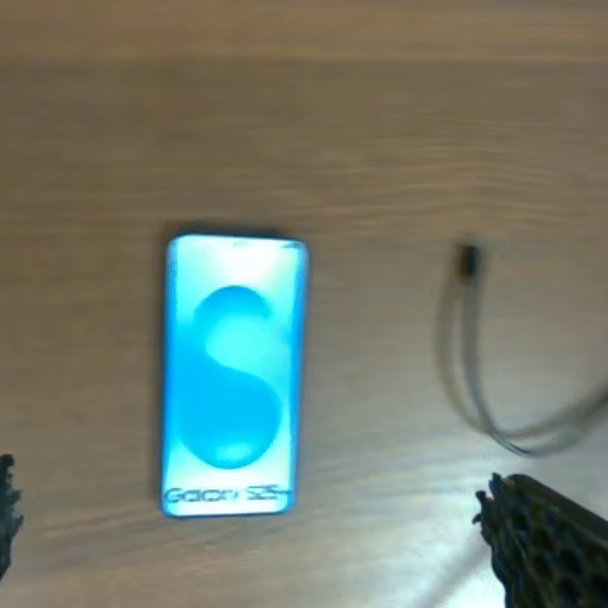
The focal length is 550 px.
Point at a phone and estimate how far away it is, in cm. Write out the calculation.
Location: (235, 276)
Opposite edges: (226, 514), (239, 236)
Size in the image = sqrt((239 - 226)**2 + (514 - 236)**2) = 278 px
Real size ~ 15.6 cm
Distance = focal length * real size / size in the image = 550 * 15.6 / 278 = 30.9 cm
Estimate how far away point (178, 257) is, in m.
0.295
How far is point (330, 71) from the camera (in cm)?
31.4
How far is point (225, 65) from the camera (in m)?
0.302
